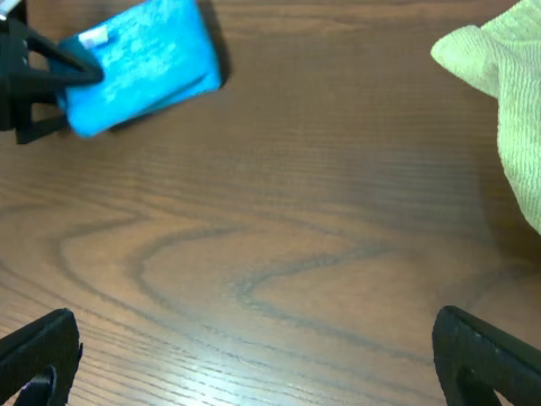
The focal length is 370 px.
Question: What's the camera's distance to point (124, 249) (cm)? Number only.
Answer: 30.6

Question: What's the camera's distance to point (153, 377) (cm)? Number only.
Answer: 26.6

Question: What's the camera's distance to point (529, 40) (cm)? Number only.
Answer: 25.4

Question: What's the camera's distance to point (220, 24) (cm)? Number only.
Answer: 34.8

